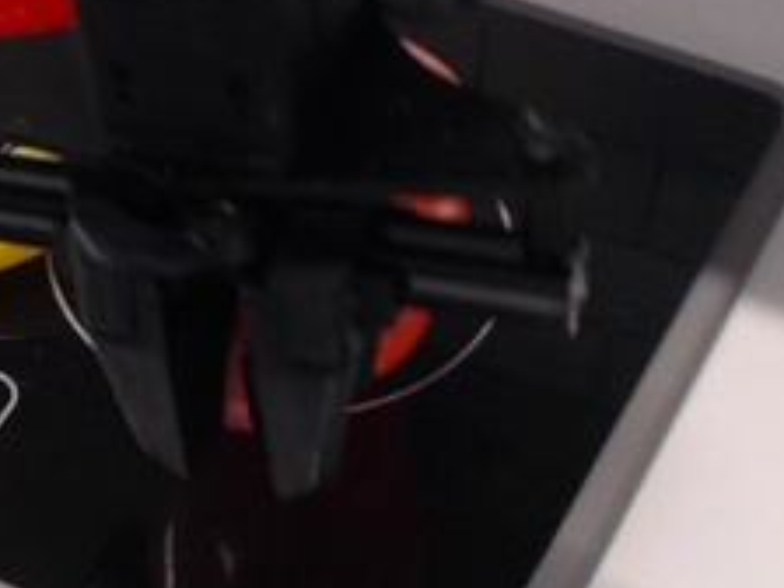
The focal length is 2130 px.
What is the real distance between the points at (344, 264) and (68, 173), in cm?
4.3
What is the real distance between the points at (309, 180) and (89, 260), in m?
0.04
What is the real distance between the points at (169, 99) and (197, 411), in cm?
7.4
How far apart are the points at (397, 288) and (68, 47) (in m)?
0.06
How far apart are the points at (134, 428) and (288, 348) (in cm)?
3.8
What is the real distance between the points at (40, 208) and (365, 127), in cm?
5.3
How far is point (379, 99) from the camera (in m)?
0.29
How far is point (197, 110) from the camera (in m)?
0.28
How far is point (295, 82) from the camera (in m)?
0.28
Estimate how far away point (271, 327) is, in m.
0.30
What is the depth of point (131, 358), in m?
0.32
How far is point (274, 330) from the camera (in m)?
0.30
